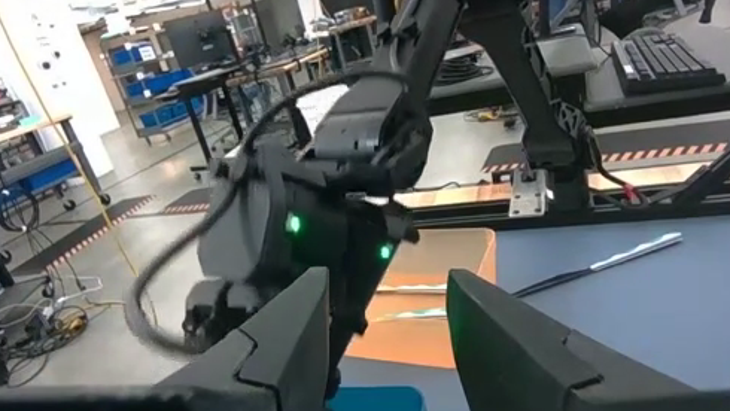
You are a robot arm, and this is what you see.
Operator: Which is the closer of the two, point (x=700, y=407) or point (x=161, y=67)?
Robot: Point (x=700, y=407)
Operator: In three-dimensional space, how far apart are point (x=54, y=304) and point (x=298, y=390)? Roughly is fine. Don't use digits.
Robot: Three hundred fifty-five centimetres
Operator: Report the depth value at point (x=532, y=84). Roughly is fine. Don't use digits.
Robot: Fifty-five centimetres
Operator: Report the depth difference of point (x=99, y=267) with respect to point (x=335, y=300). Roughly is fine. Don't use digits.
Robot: Three hundred twenty centimetres
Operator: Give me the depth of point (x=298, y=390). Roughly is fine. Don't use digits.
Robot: Seven centimetres
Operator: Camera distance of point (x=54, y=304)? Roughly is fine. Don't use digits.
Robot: Two hundred ninety-six centimetres
